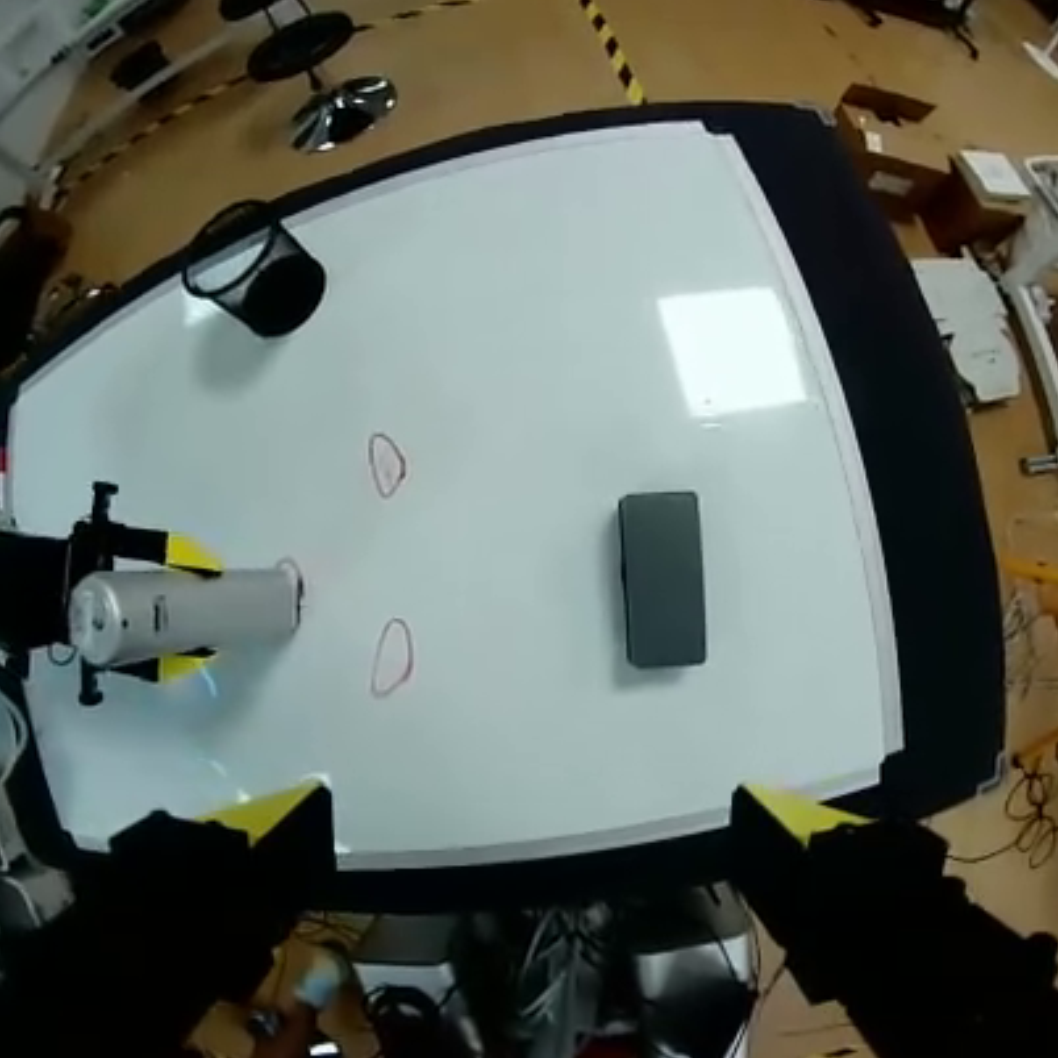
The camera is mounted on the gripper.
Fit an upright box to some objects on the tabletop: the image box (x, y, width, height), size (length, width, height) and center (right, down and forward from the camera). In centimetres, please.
black cup: [182, 200, 144, 137]; [11.1, 8.7, 9.4]; [-21.9, -21.7, 38.5] cm

